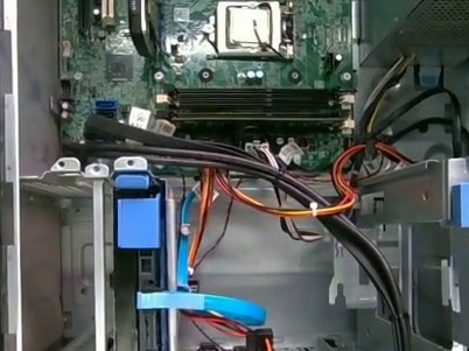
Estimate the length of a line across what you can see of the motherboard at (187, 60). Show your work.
Actual span ≈ 24.3 cm
Edge pixels: (61, 60), (352, 60)
Span in the image = 352 - 61 = 291 px
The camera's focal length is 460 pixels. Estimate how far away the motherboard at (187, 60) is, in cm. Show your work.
Distance from the camera = focal length × actual span / span in the image = 460 × 24.3 / 291 = 38.4 cm
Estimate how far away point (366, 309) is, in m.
0.370
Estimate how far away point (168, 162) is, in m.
0.312
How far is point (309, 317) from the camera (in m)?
0.404
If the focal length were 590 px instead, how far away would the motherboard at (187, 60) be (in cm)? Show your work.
Distance from the camera = focal length × actual span / span in the image = 590 × 24.3 / 291 = 49.3 cm
